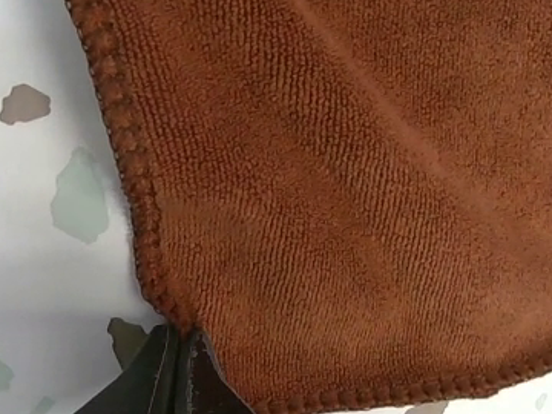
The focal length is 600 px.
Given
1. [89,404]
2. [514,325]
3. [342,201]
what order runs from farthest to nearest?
[514,325]
[342,201]
[89,404]

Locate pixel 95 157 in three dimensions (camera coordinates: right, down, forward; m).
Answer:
(-0.038, -0.011, 0.125)

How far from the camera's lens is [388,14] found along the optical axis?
0.137m

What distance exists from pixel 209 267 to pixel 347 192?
3.7 centimetres

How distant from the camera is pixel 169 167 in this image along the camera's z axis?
0.413ft

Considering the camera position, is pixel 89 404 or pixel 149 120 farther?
pixel 149 120

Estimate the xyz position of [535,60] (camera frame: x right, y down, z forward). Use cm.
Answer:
(6.3, -3.6, 15.6)

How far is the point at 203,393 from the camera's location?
0.316 feet

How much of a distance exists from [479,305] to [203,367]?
0.098 m

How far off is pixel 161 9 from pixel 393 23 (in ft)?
0.172

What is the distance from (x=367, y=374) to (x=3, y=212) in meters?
0.109

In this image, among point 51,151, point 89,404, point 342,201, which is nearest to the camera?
point 89,404

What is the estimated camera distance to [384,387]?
17.6 centimetres

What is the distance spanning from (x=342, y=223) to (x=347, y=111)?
2.8cm

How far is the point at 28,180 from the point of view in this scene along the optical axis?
0.395 feet

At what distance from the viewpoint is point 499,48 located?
15.0 centimetres

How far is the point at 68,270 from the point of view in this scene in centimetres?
13.1

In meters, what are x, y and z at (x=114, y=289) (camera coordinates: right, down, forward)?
(-0.038, 0.019, 0.137)

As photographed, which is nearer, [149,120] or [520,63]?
[149,120]

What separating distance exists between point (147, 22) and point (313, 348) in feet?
0.307

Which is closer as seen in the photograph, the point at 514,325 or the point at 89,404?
the point at 89,404

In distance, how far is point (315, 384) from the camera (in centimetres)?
16.6

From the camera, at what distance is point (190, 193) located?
5.12 inches
